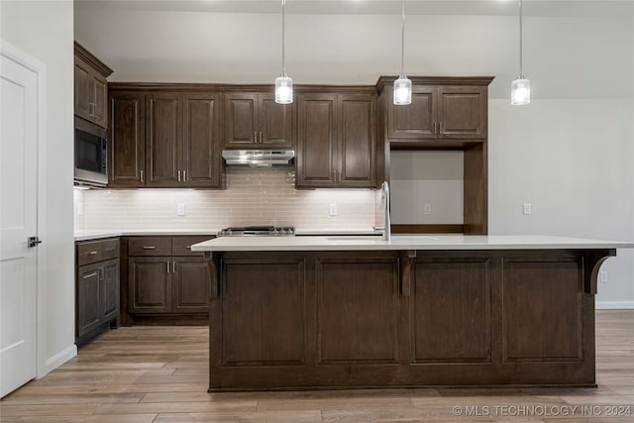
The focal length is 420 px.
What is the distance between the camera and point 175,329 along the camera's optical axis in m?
4.17

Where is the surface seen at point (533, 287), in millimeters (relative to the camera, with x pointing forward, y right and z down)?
(2648, 1364, 481)

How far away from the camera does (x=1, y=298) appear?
2486 mm

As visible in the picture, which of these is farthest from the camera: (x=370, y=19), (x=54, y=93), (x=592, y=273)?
(x=370, y=19)

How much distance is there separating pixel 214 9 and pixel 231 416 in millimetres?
3551

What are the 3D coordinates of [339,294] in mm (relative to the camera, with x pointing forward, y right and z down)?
(2613, 139, 517)

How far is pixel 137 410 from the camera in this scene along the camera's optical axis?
7.75 ft

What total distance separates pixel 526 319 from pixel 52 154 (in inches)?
134

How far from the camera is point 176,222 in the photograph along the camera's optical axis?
4.87 metres

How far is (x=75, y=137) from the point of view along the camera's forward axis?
3607 mm

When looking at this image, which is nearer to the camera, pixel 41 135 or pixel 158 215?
pixel 41 135

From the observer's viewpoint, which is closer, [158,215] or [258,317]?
[258,317]

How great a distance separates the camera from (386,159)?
4312 mm

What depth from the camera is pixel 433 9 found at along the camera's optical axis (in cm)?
403

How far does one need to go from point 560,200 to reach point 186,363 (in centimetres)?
436

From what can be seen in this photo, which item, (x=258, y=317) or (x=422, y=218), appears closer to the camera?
(x=258, y=317)

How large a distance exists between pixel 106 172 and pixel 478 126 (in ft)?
12.6

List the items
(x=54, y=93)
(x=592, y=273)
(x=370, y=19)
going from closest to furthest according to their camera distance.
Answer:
1. (x=592, y=273)
2. (x=54, y=93)
3. (x=370, y=19)

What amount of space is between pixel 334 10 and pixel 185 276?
9.91 feet

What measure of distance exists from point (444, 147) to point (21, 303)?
4.05 metres

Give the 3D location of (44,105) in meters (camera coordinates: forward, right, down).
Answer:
(2.90, -1.88, -0.73)

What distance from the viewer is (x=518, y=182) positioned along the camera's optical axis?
4859mm

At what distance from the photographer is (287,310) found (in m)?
2.60
